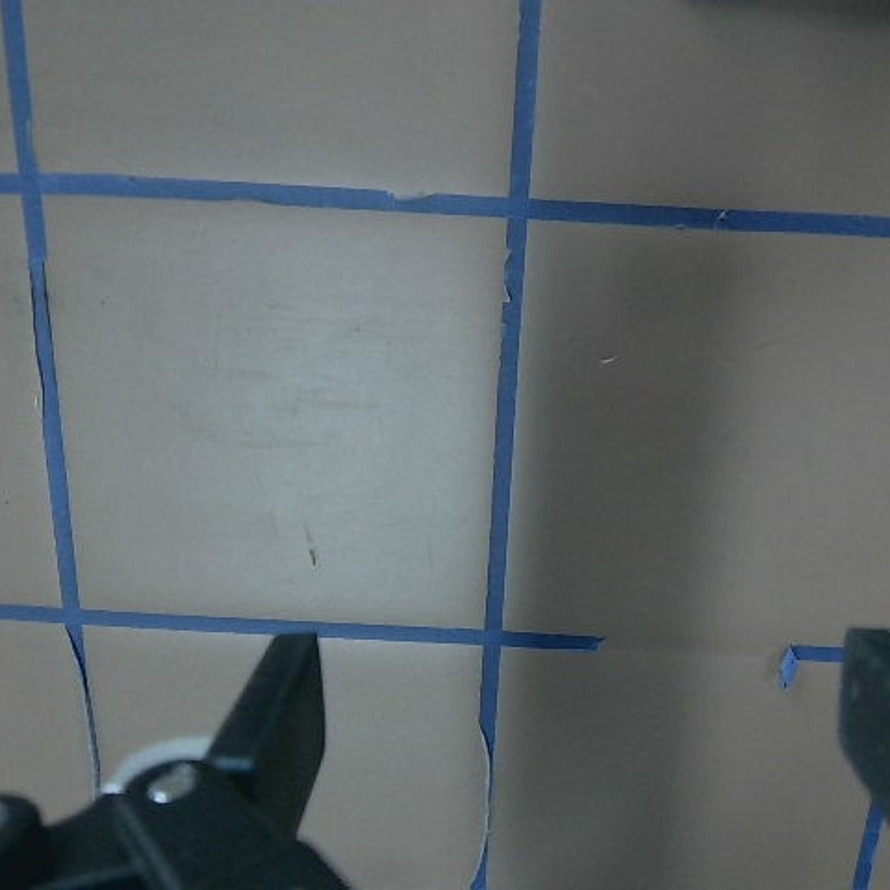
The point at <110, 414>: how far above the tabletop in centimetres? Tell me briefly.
Its height is 0.0 cm.

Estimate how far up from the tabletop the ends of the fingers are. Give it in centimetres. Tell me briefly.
The drop is 29.7 cm.

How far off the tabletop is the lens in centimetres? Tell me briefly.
The camera is at 43.8 cm.

